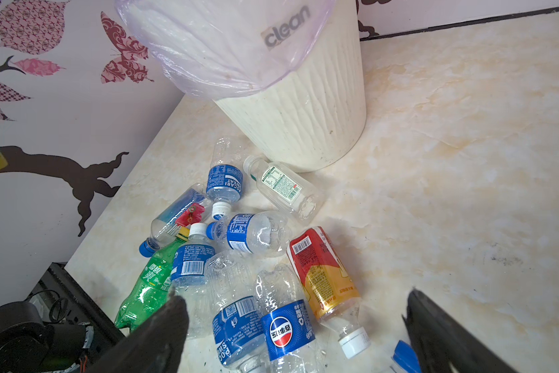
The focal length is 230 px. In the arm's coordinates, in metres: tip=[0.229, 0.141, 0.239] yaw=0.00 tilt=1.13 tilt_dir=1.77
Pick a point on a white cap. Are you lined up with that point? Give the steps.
White cap: pixel (356, 341)
Going straight down, the gripper lands at: (363, 331)
Offset right in the image ~ -0.009 m
Offset up in the image ~ -0.009 m
Image right, in the arm's axes = (cos(yaw), sin(yaw)) = (cos(0.00), sin(0.00)) = (1.000, 0.000)
Image up, in the arm's axes = (-sin(yaw), cos(yaw)) = (0.000, 1.000)
Move = offset right * image right + offset up * image up = -0.009 * (1.000, 0.000) + (-0.009) * (0.000, 1.000) = (-0.009, -0.009) m
Target = tip + move = (0.229, 0.141) + (-0.009, -0.009) = (0.220, 0.132) m
Length of the move = sqrt((-0.009)**2 + (-0.009)**2) = 0.013 m
Lined up (within 0.02 m)? 0.013 < 0.02, so yes
